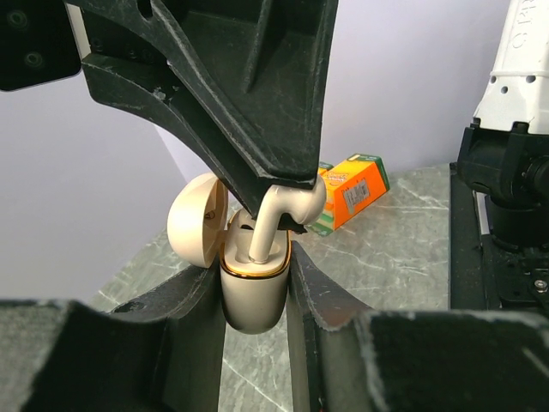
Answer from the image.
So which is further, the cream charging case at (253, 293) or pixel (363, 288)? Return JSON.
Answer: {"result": "pixel (363, 288)"}
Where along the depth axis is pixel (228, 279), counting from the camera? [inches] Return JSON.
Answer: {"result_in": 4.0}
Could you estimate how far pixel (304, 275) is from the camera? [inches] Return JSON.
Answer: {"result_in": 3.9}
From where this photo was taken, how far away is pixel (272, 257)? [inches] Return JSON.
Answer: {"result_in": 4.2}
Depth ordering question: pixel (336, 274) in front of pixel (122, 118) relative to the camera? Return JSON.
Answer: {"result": true}
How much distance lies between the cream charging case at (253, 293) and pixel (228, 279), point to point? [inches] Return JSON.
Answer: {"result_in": 0.3}
